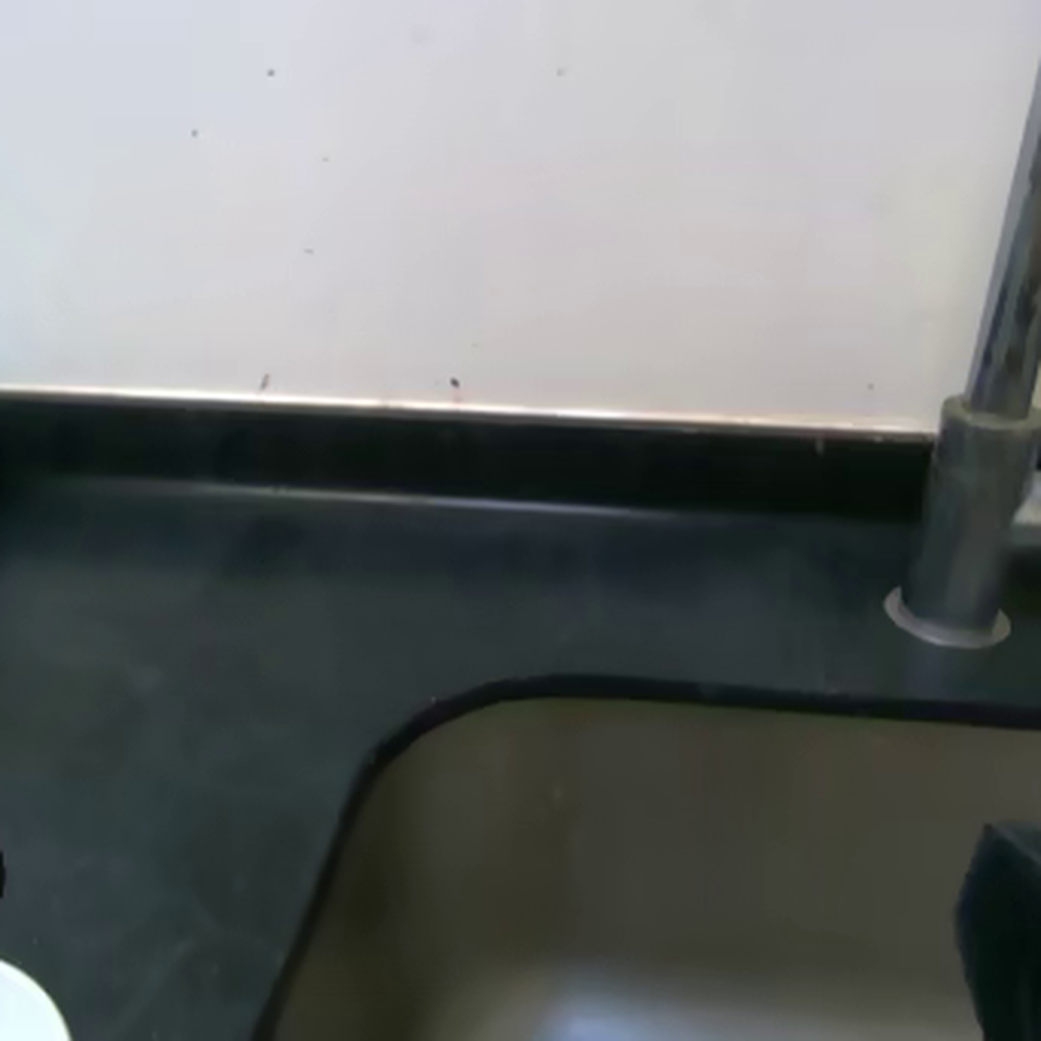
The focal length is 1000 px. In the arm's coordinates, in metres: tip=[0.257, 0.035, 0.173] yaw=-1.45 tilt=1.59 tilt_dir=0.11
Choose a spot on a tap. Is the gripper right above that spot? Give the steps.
Tap: pixel (1033, 281)
Going straight down, the gripper lands: below the picture
Offset right in the picture: about 0.194 m
Offset up in the picture: about 0.285 m
Picture right, in the arm's axes = (cos(yaw), sin(yaw)) = (cos(-1.45), sin(-1.45)) = (0.121, -0.993)
Picture up, in the arm's axes = (-sin(yaw), cos(yaw)) = (0.993, 0.121)
Move = offset right * picture right + offset up * picture up = 0.194 * (0.121, -0.993) + 0.285 * (0.993, 0.121) = (0.306, -0.158) m
Goal = tip + move = (0.257, 0.035) + (0.306, -0.158) = (0.563, -0.123) m
Length of the move = sqrt(0.306^2 + (-0.158)^2) = 0.344 m
Lined up (within 0.02 m)? 0.344 >= 0.02, so no
